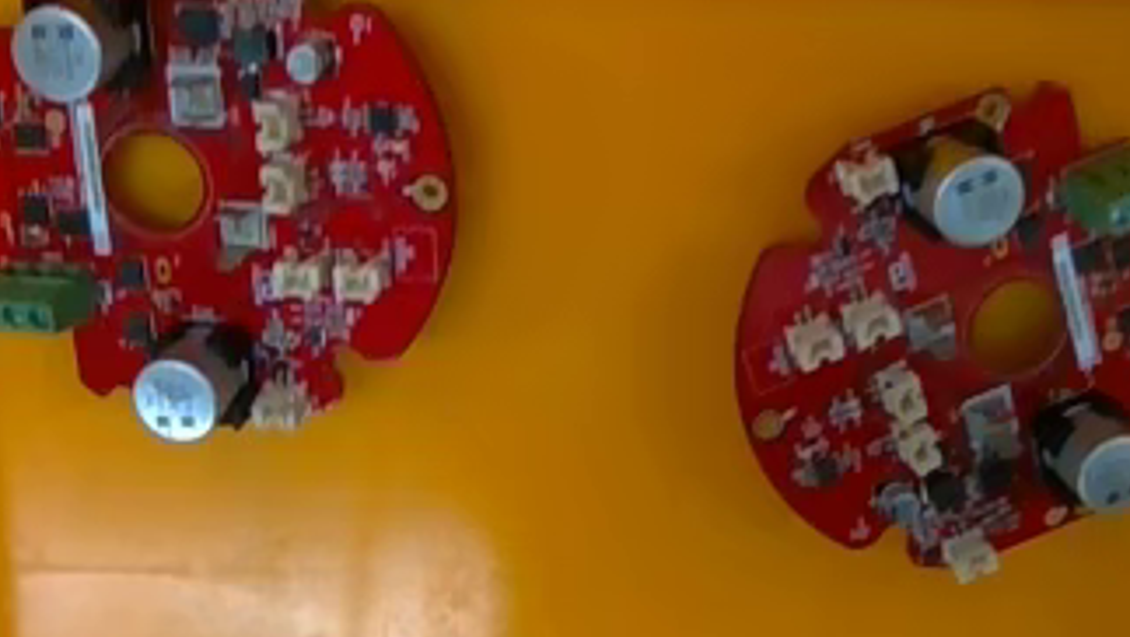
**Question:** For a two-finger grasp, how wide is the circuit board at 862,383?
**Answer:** Around 88 millimeters across.

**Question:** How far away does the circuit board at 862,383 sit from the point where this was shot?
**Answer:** Estimated at 251 millimeters.

